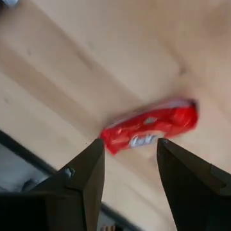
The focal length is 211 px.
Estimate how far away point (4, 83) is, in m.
0.20
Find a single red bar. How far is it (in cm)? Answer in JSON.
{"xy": [149, 126], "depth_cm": 16.8}
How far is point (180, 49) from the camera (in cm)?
14.9
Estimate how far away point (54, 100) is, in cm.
19.5
